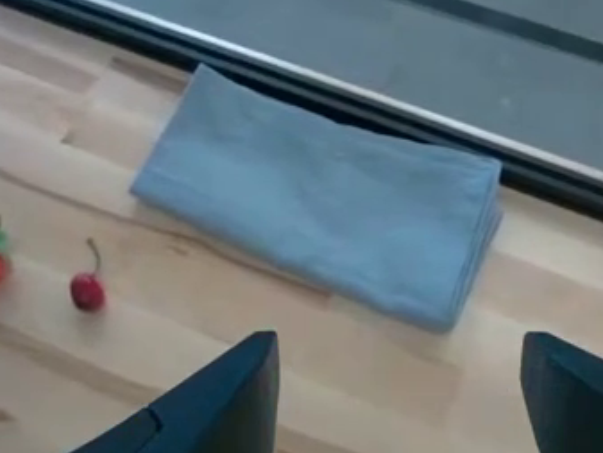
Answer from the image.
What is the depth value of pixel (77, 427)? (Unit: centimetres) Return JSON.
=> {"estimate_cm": 35.1}
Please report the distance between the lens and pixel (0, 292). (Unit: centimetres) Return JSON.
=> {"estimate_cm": 39.6}
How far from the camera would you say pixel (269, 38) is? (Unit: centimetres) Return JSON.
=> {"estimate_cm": 171.7}
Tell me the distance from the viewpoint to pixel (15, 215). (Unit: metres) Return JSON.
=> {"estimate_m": 0.424}
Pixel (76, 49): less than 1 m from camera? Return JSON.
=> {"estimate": true}
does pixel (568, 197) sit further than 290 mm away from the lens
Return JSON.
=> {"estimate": true}
